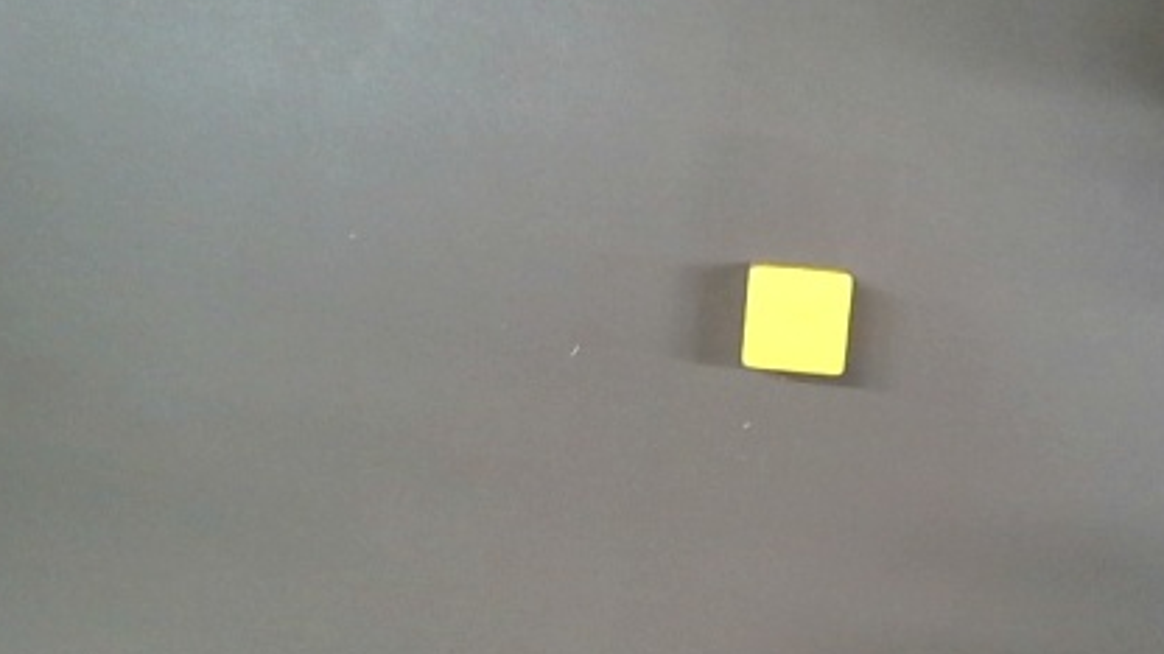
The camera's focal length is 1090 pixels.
Q1. Not the length, the width: how wide is the yellow block near (796, 306)? [mm]
A1. 51 mm.

